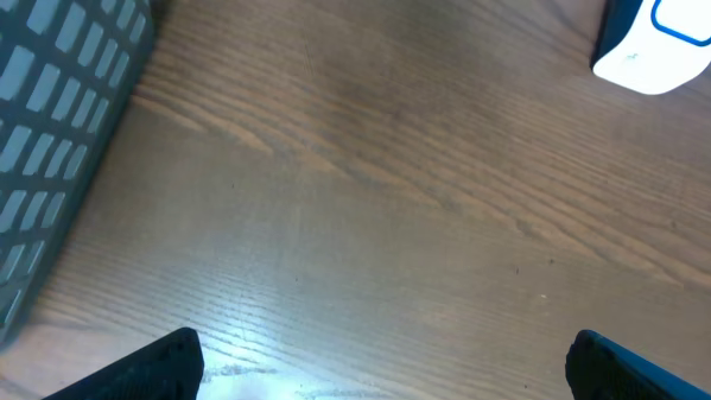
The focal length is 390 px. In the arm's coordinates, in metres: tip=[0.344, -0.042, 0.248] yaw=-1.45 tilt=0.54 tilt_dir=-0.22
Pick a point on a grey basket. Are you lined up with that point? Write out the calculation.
Grey basket: pixel (75, 43)
Spot straight below the gripper: (325, 264)
Offset right in the picture: about -0.150 m
Offset up in the picture: about 0.136 m
Picture right, in the arm's axes = (cos(yaw), sin(yaw)) = (cos(-1.45), sin(-1.45)) = (0.121, -0.993)
Picture up, in the arm's axes = (-sin(yaw), cos(yaw)) = (0.993, 0.121)
Move = offset right * picture right + offset up * picture up = -0.150 * (0.121, -0.993) + 0.136 * (0.993, 0.121) = (0.117, 0.165) m
New position = tip + move = (0.344, -0.042) + (0.117, 0.165) = (0.461, 0.123) m
Distance to move = sqrt(0.117^2 + 0.165^2) = 0.202 m
Lined up (within 0.02 m)? 0.202 >= 0.02, so no
